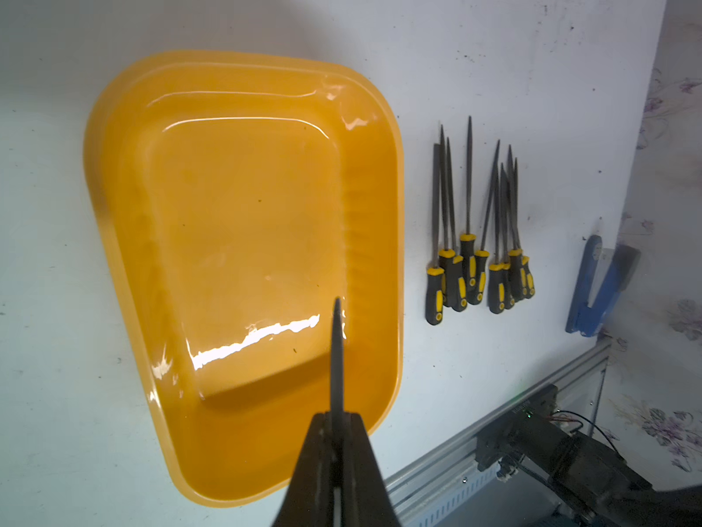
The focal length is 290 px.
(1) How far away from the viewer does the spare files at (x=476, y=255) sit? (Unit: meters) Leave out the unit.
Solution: 0.350
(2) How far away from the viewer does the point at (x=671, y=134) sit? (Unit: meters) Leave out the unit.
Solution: 0.531
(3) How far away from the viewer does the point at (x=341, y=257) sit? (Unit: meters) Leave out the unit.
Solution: 0.260
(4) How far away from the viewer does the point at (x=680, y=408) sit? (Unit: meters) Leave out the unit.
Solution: 0.586
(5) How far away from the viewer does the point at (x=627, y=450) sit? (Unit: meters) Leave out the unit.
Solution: 0.673
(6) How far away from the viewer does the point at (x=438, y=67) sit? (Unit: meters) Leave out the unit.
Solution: 0.271
